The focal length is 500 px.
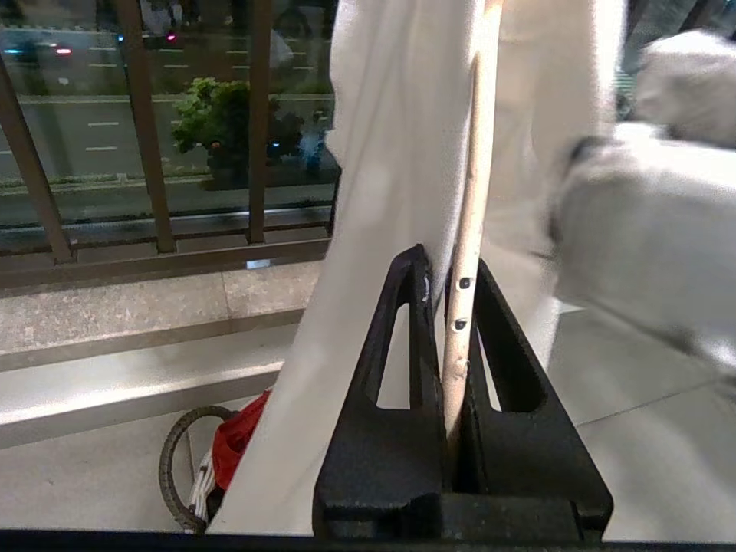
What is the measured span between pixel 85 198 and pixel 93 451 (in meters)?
0.45

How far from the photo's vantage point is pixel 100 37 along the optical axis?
527 mm

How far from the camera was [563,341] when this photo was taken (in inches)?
47.10

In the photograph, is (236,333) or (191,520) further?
(236,333)

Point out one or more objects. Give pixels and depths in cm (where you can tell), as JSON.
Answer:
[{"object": "basket", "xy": [169, 468], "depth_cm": 50.6}, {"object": "thin white wire hanger", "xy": [464, 231]}, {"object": "red cloth", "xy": [238, 437]}]

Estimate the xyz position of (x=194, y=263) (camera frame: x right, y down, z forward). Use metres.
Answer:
(-0.263, -0.020, 0.766)

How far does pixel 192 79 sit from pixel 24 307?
0.39m

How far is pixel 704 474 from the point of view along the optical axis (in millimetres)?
1018

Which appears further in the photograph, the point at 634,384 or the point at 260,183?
the point at 634,384

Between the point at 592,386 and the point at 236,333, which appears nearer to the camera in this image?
the point at 236,333

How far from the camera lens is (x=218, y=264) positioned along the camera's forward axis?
785 millimetres

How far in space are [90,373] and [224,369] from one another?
0.683 ft

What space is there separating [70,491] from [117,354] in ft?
0.86

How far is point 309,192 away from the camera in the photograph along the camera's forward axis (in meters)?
0.81

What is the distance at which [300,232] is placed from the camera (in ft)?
2.68

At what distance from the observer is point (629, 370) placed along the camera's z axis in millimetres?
1168

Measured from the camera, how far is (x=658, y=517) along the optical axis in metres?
0.94

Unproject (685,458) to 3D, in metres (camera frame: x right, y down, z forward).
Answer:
(0.688, 0.397, 1.035)
